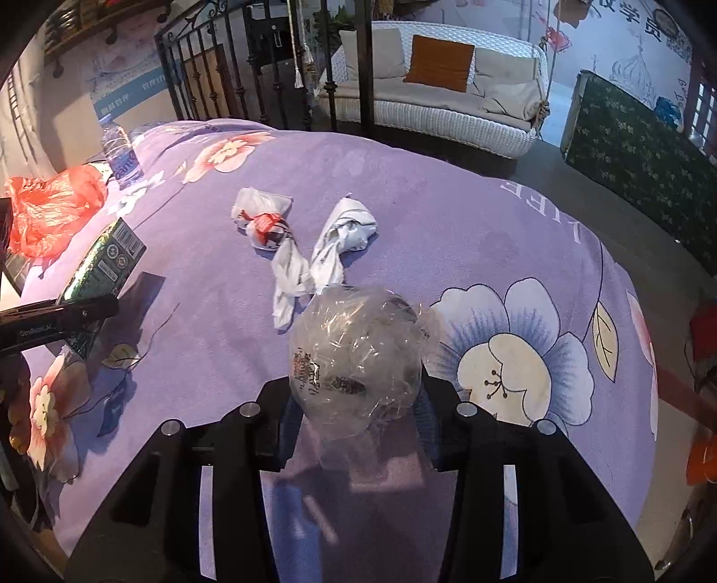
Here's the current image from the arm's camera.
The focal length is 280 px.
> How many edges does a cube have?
Twelve edges
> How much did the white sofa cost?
I can't tell the sofa's price from the photo.
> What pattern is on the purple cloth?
Large flowers
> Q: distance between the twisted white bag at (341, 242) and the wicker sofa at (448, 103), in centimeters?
113.4
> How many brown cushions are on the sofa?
Just one
